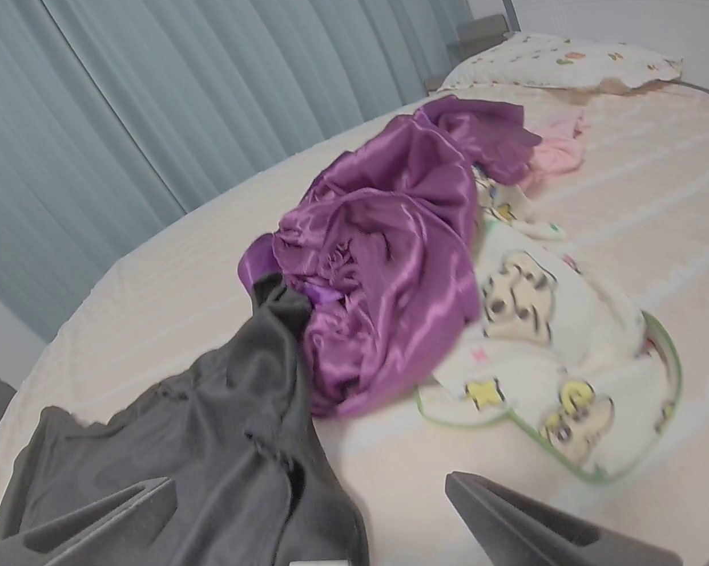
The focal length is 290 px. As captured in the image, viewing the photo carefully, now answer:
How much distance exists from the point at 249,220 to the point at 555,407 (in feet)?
1.948

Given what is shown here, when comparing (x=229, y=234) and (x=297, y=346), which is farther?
(x=229, y=234)

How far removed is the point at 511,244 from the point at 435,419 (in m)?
0.100

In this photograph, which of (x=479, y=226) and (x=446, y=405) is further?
(x=479, y=226)

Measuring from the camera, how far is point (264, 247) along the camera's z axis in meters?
0.280

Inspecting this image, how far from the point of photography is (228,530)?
0.401 feet

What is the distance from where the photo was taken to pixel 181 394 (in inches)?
8.07

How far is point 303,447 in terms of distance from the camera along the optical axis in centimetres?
12.8

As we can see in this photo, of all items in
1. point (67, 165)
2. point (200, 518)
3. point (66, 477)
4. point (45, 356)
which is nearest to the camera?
point (200, 518)

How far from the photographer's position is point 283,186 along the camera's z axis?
2.333ft

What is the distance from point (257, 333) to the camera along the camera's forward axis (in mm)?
163

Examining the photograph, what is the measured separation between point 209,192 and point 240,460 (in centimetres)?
146.8

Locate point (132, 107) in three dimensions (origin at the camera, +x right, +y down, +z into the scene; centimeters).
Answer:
(-95.6, -85.9, 104.1)

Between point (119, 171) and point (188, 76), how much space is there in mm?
572

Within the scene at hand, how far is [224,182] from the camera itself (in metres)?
1.342

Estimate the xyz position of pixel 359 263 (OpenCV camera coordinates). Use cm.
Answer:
(0.3, -1.2, 18.5)

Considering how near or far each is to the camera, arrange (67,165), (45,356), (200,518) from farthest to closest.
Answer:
(67,165) → (45,356) → (200,518)

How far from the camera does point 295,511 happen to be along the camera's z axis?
0.411 feet

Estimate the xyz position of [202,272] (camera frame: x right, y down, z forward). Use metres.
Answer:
(-0.254, -0.024, 0.461)

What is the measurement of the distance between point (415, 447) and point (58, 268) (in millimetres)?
2158

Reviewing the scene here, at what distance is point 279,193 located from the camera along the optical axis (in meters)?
0.665

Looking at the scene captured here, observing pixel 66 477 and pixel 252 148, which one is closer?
pixel 66 477

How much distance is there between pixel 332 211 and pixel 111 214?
165.7 centimetres
